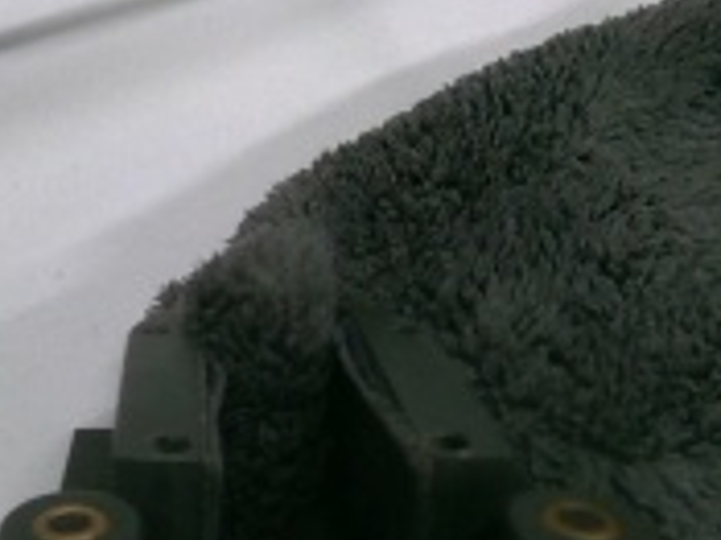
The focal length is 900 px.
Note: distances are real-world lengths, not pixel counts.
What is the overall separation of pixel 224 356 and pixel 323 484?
0.054ft

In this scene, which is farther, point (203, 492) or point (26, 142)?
point (26, 142)

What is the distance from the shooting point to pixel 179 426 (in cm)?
7.6

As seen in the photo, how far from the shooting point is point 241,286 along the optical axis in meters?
0.092

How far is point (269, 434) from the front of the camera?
0.297 feet

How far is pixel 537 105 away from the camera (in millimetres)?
126

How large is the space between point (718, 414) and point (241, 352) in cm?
5.7

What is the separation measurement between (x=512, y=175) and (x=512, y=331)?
0.022m

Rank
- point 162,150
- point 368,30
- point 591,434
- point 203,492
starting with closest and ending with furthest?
point 203,492
point 591,434
point 162,150
point 368,30

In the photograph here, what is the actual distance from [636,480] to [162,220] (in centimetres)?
6.9

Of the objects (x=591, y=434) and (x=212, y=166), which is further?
(x=212, y=166)

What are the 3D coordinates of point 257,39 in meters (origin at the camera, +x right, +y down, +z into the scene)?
(-0.017, -0.037, 0.147)

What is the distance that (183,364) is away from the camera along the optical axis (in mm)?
88

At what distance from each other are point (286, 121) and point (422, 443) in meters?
0.078

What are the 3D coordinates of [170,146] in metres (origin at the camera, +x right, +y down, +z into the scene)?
(-0.028, -0.018, 0.132)

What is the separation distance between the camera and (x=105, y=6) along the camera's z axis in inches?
5.49

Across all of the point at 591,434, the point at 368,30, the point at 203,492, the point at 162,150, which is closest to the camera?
the point at 203,492

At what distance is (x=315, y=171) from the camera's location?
0.106m

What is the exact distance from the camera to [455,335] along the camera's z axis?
0.107 metres

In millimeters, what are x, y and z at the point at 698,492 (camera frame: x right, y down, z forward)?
(37, 25, 108)

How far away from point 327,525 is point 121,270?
0.049 meters

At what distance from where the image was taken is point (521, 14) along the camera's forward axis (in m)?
0.172

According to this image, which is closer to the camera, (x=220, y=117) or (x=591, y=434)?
(x=591, y=434)
